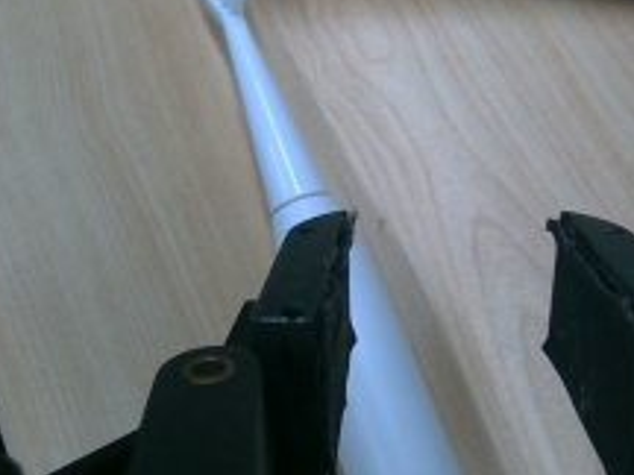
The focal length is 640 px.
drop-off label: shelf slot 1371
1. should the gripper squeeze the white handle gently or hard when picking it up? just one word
gently
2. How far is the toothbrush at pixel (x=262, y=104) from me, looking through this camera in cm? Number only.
17.2
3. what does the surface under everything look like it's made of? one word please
wood
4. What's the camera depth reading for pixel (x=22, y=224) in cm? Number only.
18.3
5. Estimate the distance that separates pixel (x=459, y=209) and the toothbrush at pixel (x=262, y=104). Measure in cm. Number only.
6.0
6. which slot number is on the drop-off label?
slot 1371
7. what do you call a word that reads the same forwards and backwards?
a palindrome
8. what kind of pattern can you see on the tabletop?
it has a pale wood grain with wavy, curving lines.
